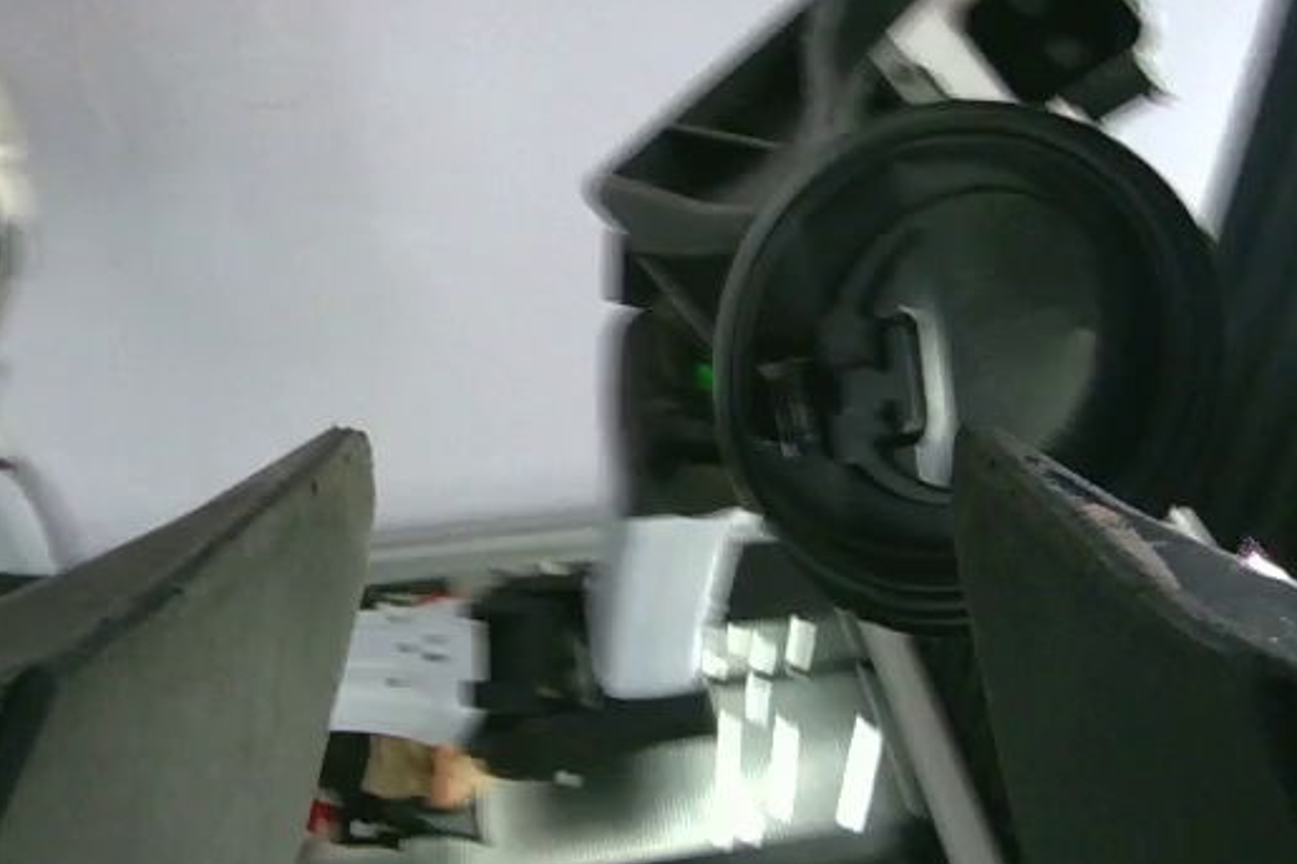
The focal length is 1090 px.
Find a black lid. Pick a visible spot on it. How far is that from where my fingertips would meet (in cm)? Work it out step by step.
Where the fingertips would meet: pixel (655, 435), depth ≈ 14.9 cm
Black lid: pixel (975, 275), depth ≈ 19.1 cm
Ahead = object depth − fingertip depth = 19.1 − 14.9 = 4.2 cm
Right of the fingertips ≈ 5.5 cm
Down from the fingertips ≈ -2.3 cm
Distance = √(ahead² + right² + down²) = √(4.2² + 5.5² + (-2.3)²) = 7.3 cm
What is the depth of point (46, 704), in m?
0.066
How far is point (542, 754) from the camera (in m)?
0.552
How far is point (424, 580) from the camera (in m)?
0.921
